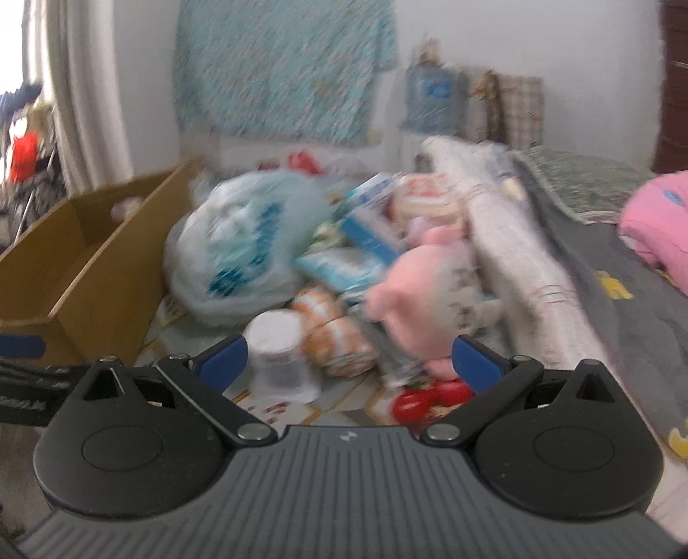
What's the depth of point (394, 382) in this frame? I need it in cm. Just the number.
25.6
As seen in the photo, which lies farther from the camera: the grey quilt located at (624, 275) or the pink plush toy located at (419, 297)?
grey quilt
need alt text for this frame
A black two-fingered gripper faces a cluttered pile of bags, packages and a plush toy in a bright room.
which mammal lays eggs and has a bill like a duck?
the platypus
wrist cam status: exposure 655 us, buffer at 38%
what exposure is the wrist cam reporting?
The wrist cam is reporting an exposure of 655 us.
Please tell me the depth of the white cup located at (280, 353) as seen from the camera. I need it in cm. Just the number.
23.1
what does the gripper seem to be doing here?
probably tidying or picking up household clutter
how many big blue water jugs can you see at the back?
just one
